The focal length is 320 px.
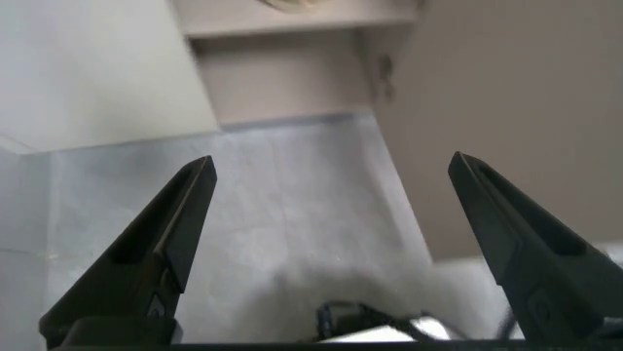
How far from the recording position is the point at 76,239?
75.6 centimetres

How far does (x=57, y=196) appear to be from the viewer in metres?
0.770

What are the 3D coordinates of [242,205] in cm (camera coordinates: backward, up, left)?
(-80.2, -6.3, 17.1)

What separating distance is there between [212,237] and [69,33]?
1.660 feet

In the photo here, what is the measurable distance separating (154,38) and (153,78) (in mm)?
94

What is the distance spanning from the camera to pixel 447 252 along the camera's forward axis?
67.3 centimetres

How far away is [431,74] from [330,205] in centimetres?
39.8

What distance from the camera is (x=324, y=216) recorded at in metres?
0.814

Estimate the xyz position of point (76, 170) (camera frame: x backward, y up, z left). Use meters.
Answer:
(-0.778, 0.025, 0.580)

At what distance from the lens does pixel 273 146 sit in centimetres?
83.6

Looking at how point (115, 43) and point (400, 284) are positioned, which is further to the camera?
point (400, 284)

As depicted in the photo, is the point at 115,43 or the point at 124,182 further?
the point at 124,182

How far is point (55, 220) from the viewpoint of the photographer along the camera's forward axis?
767mm

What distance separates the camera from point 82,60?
449 millimetres

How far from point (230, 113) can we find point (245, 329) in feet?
1.687

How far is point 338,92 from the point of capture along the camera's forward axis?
31.73 inches

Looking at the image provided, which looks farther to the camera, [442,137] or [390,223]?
[390,223]

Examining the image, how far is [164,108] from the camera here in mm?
614

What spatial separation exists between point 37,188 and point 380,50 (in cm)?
86.4

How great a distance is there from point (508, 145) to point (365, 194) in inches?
16.91

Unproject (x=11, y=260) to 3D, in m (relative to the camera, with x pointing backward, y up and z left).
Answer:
(-0.666, -0.171, 0.636)
